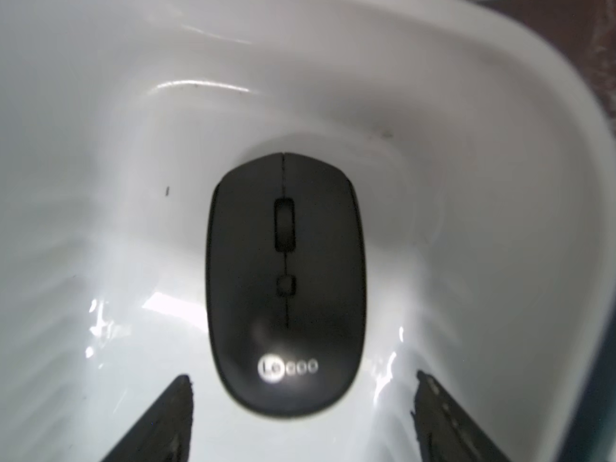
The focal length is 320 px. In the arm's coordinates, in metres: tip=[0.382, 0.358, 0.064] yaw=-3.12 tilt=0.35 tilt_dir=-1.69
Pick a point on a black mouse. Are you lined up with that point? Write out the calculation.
Black mouse: at (286, 289)
Going straight down, the gripper lands at: (304, 372)
Error right in the picture ≈ -0.005 m
Error up in the picture ≈ 0.026 m
Picture right, in the arm's axes = (cos(yaw), sin(yaw)) = (cos(-3.12), sin(-3.12)) = (-1.000, -0.022)
Picture up, in the arm's axes = (-sin(yaw), cos(yaw)) = (0.022, -1.000)
Move = error right * picture right + error up * picture up = -0.005 * (-1.000, -0.022) + 0.026 * (0.022, -1.000) = (0.006, -0.026) m
Goal = tip + move = (0.382, 0.358) + (0.006, -0.026) = (0.388, 0.332) m
Length of the move = sqrt(0.006^2 + (-0.026)^2) = 0.027 m
Lined up (within 0.02 m)? 0.027 >= 0.02, so no
